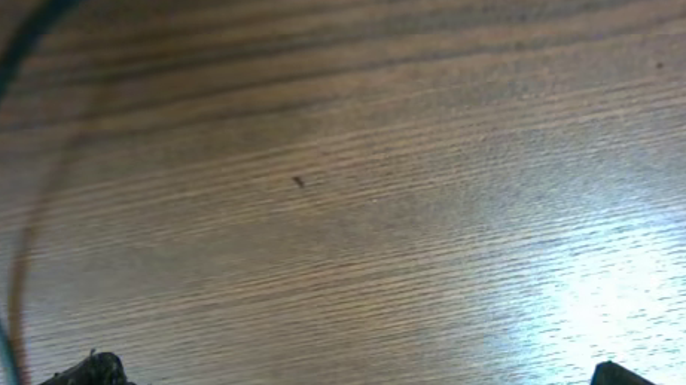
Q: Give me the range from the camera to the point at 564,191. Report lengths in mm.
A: ~175 millimetres
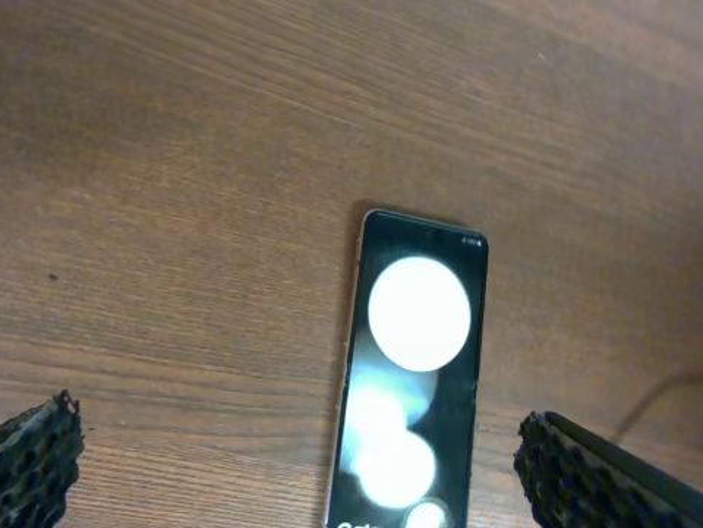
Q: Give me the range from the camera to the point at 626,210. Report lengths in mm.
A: ~308 millimetres
